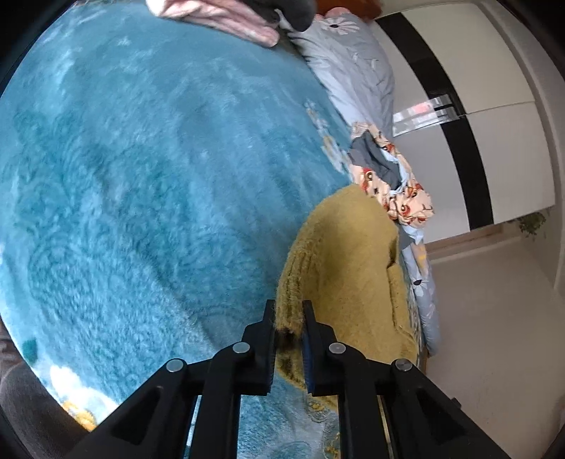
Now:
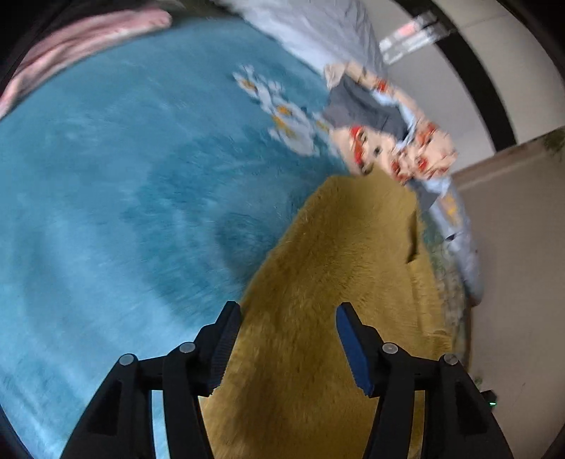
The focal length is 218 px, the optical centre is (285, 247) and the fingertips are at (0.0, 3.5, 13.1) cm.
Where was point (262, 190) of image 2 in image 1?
[319, 173]
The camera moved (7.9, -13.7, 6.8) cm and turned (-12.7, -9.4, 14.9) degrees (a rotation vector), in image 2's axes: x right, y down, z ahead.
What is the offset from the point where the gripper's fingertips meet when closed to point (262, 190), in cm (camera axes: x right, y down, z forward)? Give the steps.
In image 1: (319, 173)
Lens distortion: too large to triangulate
Depth ≈ 19.8 cm
Right of the camera ≈ -2.2 cm
Down from the camera ≈ -5.3 cm
From the fingertips = (right, down, depth) - fingertips = (-2.2, -5.3, 19.8) - (0.0, 3.5, 13.1) = (-2.2, -8.8, 6.7) cm
If I closed now, would that point be between the fingertips? no
